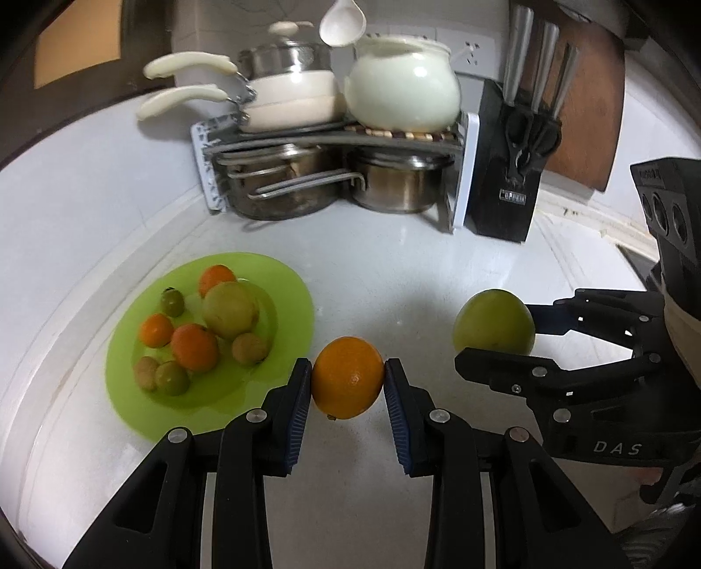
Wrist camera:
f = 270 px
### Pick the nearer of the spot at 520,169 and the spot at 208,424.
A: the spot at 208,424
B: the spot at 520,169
A

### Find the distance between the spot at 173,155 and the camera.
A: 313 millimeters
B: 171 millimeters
A

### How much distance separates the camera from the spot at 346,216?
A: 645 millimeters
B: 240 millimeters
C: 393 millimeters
C

